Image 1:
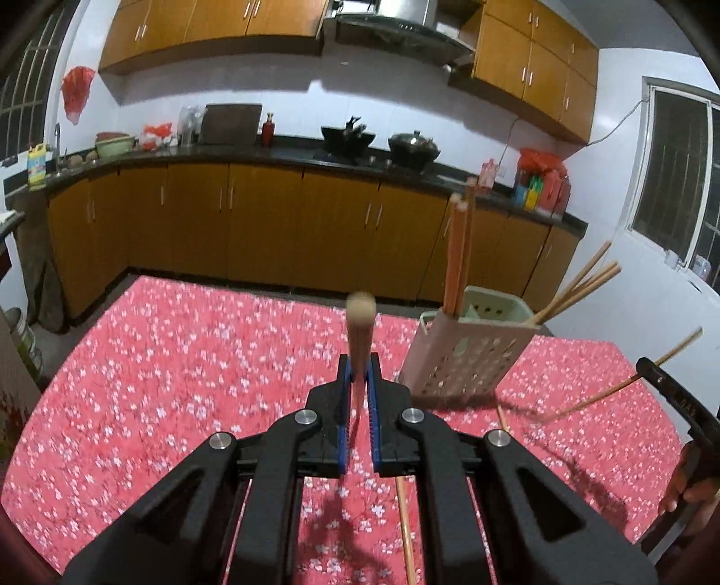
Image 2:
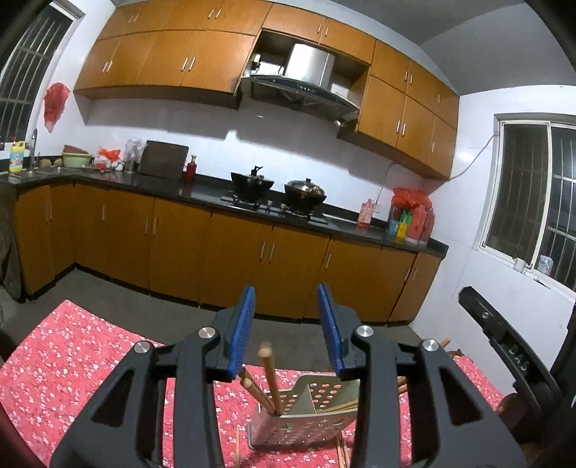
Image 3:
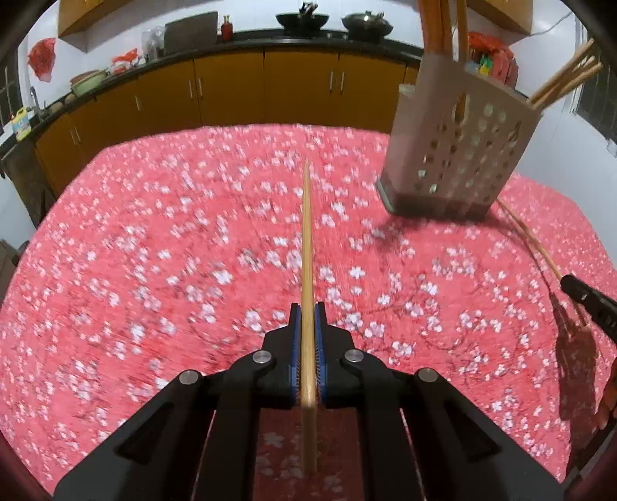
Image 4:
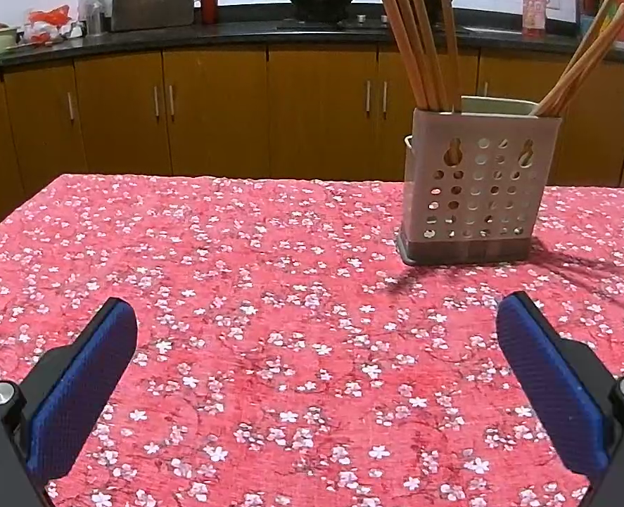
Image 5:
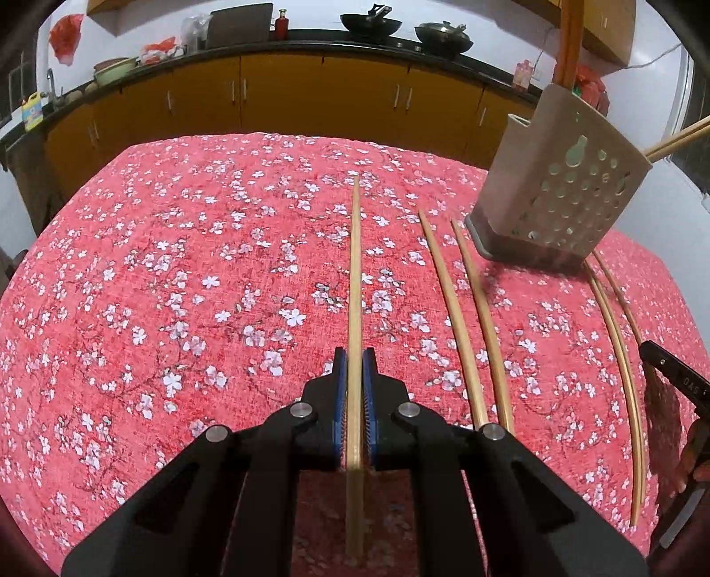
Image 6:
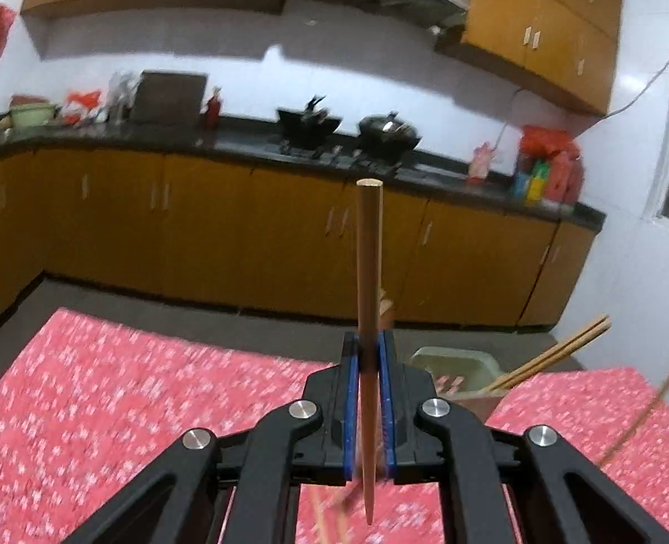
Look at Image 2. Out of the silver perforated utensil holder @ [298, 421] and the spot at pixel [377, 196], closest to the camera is the silver perforated utensil holder @ [298, 421].
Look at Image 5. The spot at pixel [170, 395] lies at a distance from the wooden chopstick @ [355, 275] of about 0.12 m.
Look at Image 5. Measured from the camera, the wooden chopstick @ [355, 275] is 0.16 m away.
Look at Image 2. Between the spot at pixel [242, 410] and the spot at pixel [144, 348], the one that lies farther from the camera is the spot at pixel [242, 410].
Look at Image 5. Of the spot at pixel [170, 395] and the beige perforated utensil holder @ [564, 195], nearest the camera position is the spot at pixel [170, 395].
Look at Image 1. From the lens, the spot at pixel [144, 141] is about 1.26 m away.
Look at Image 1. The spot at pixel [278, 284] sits 1.53 m from the camera.
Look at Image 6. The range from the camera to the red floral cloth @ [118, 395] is 0.35 m.
